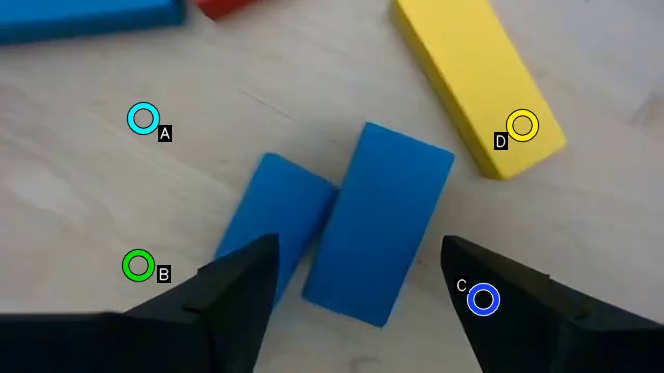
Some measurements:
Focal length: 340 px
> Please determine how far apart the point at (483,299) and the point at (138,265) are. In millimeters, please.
roughly 134mm
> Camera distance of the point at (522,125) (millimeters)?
roughly 113mm
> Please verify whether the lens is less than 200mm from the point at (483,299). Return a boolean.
true
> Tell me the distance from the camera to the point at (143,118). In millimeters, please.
roughly 135mm
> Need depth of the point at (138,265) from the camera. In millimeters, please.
roughly 141mm
